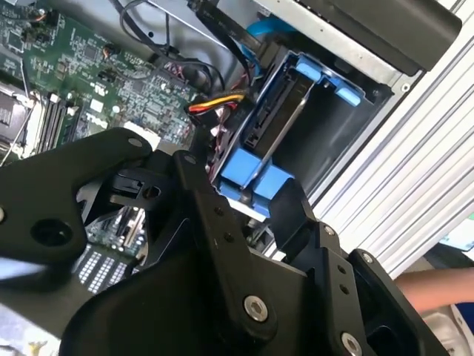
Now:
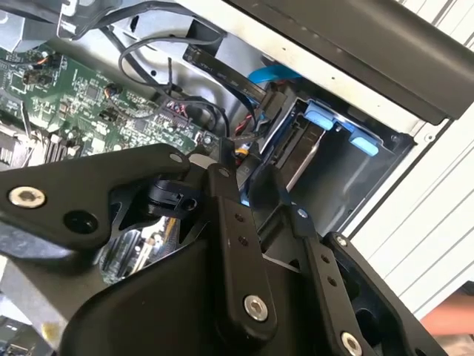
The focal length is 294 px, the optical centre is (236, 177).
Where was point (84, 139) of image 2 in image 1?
[82, 100]
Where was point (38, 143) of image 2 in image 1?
[37, 104]
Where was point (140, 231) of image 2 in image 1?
hidden
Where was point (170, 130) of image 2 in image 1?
[167, 91]
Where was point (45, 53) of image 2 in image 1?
[42, 11]
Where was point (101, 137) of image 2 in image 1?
[100, 98]
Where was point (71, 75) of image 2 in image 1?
[69, 34]
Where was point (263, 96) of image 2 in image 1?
[258, 47]
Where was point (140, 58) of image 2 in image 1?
[137, 18]
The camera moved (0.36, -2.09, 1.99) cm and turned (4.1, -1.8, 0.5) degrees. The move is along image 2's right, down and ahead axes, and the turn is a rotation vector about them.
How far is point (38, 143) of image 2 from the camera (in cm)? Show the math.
Same point in image 1: (37, 104)
Lens distortion: small
Corrected for the turn = (37, 104) rotated by (-4.1, 1.8, -0.5) degrees = (52, 129)
Disparity in x = 52 − 38 = 14 px
Pixels from centre = 52 − 236 = -184 px
Depth = (focal length × move right − pixels from centre × move ahead) ÷ disparity = (294 × 0.36 − (-184) × 1.99) ÷ 14 = (105.84 − (-366.16)) ÷ 14 = 472 ÷ 14 = 33.7 cm
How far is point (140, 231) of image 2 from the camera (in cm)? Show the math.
Same point in image 1: hidden, so can't triangulate
Estimated depth ≈ 37.0 cm
